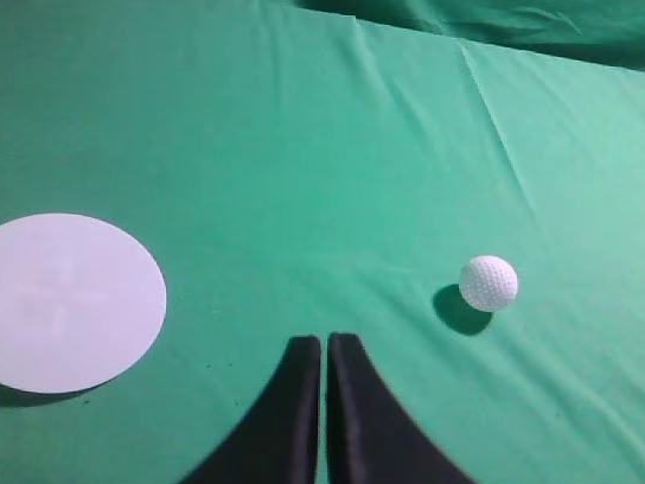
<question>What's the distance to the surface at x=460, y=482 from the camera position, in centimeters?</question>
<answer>That's 7.1 centimeters.</answer>
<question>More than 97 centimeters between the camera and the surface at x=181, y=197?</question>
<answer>no</answer>
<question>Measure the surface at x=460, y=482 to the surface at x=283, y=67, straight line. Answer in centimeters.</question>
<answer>roughly 54.4 centimeters</answer>
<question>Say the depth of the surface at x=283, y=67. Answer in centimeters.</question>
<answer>It's roughly 57.3 centimeters from the lens.</answer>
